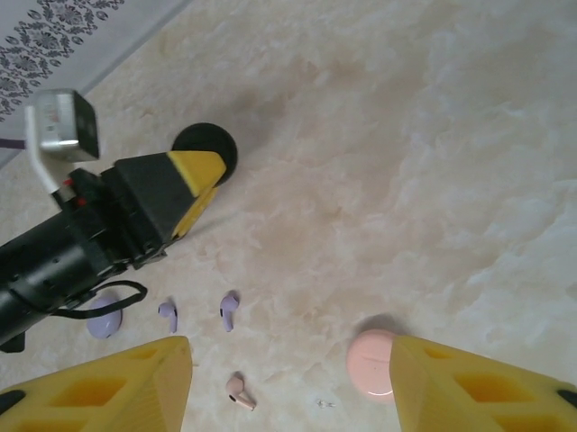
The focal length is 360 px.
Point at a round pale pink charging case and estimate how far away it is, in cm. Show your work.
Location: (370, 351)
Edges: (369, 398), (370, 329)
Size in the image = sqrt((370 - 369)^2 + (398 - 329)^2) = 69 px
True size: about 4.7 cm
Depth = focal length * true size / size in the image = 360 * 4.7 / 69 = 24.5 cm
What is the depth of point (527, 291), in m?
0.223
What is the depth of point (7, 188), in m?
0.651
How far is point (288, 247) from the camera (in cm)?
32.0
